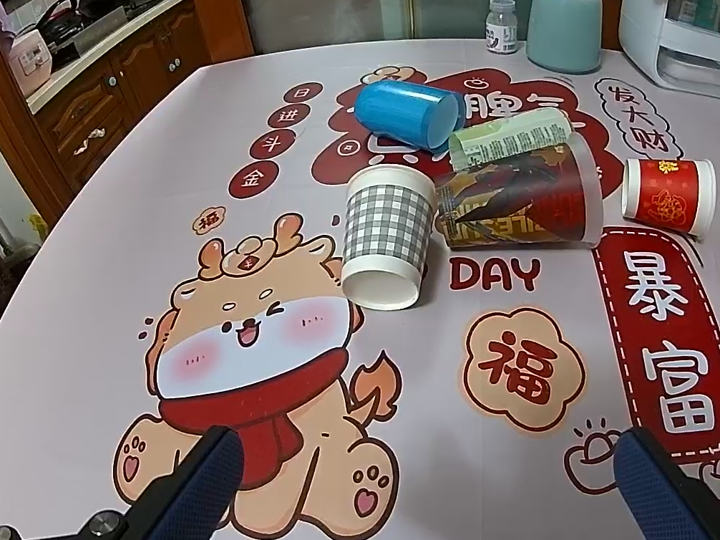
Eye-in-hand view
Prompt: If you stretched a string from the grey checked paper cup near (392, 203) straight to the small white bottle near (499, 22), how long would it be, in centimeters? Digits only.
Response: 47

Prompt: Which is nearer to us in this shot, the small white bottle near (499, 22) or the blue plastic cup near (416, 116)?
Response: blue plastic cup

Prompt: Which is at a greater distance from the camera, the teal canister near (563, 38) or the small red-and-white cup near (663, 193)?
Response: teal canister

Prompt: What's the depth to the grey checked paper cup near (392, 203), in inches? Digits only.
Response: 12

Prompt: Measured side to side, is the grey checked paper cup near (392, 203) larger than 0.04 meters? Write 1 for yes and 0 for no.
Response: 1

